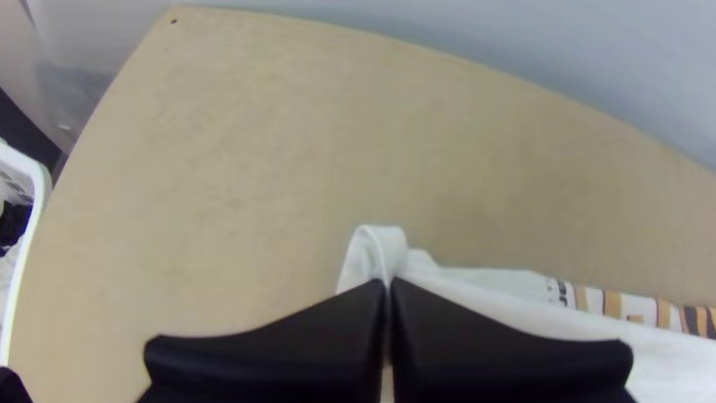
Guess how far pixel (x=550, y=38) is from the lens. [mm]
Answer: 272 millimeters
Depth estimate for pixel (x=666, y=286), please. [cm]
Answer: 22.7 centimeters
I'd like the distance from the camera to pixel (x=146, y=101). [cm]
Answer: 26.7 centimeters
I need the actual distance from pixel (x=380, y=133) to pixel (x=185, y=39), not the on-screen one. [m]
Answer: 0.222 meters
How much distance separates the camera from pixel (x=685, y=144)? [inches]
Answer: 12.3 inches
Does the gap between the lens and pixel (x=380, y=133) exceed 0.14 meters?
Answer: yep
